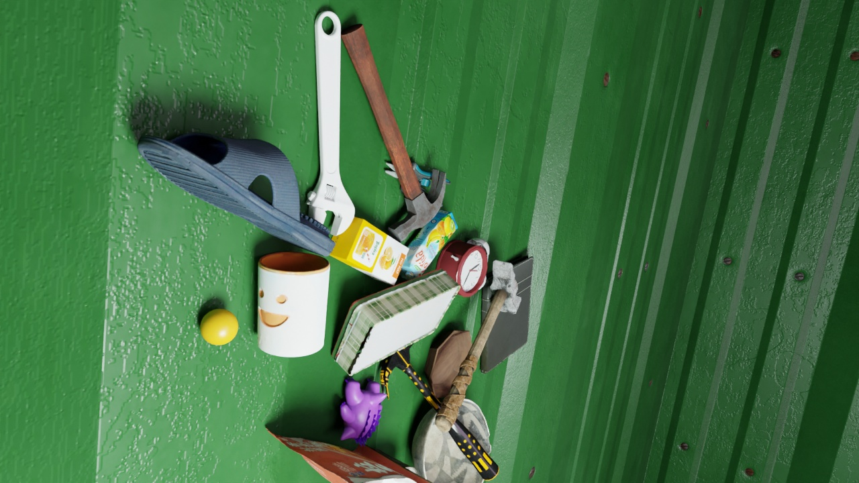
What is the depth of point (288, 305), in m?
0.69
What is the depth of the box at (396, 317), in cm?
91.0
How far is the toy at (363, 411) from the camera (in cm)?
91.4
